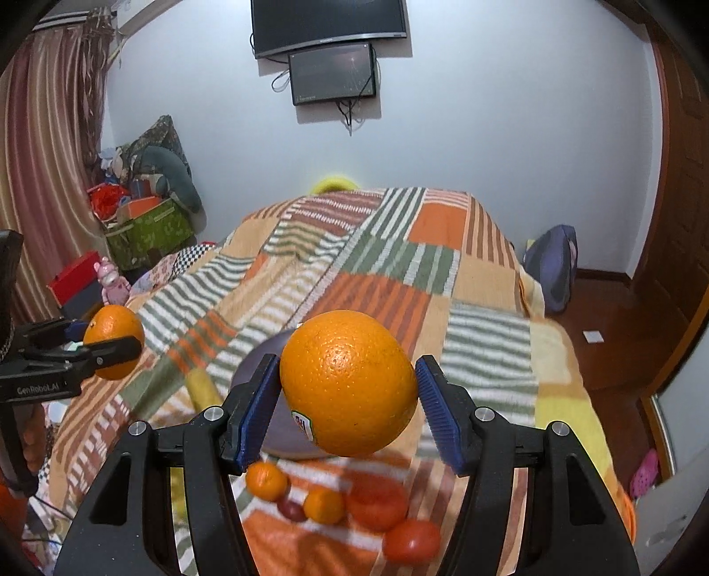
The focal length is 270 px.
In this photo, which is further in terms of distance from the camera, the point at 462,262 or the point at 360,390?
the point at 462,262

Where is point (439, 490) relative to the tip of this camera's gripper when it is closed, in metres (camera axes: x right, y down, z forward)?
(0.078, 0.131, 0.051)

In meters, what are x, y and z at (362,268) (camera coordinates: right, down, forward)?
(0.028, -0.046, 0.489)

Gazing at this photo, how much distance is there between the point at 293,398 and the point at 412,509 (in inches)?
7.04

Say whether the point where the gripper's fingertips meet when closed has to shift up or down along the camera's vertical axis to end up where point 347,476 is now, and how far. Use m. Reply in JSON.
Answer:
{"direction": "down", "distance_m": 0.125}

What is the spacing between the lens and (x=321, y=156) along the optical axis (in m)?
1.256

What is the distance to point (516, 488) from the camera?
15.9cm

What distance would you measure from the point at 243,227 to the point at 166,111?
1.387 metres

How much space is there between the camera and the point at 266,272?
49.3 centimetres

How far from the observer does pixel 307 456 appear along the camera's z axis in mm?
212

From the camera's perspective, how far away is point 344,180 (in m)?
1.300

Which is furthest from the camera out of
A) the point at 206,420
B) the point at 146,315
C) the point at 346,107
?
the point at 346,107

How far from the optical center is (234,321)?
42.1 centimetres

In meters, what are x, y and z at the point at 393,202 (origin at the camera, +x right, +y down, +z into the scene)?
(0.114, -0.222, 0.636)

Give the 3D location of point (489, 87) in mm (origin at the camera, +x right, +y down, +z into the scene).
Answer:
(671, -968, 877)

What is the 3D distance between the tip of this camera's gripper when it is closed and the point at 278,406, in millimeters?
192

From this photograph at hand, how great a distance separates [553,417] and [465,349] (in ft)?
0.482

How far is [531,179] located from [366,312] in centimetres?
130.6

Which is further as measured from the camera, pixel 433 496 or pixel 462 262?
pixel 462 262

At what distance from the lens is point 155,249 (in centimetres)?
104.6

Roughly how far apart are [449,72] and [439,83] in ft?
0.279

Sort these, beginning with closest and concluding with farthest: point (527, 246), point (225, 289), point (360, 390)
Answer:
point (360, 390), point (225, 289), point (527, 246)

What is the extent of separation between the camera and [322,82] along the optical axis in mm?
961

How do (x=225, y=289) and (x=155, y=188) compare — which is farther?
(x=155, y=188)

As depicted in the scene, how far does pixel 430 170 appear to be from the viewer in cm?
120.5

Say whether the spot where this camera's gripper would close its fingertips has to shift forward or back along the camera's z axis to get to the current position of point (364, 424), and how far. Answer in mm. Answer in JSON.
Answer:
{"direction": "back", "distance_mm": 37}

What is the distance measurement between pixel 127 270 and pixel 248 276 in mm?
1410
